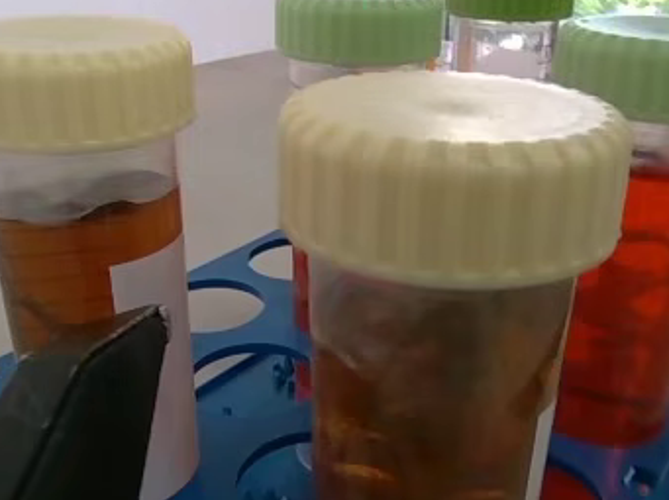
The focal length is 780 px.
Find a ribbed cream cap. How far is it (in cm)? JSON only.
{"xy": [422, 179], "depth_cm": 7.4}
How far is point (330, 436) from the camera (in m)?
0.099
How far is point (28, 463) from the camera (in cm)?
6.4
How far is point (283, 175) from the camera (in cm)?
8.5
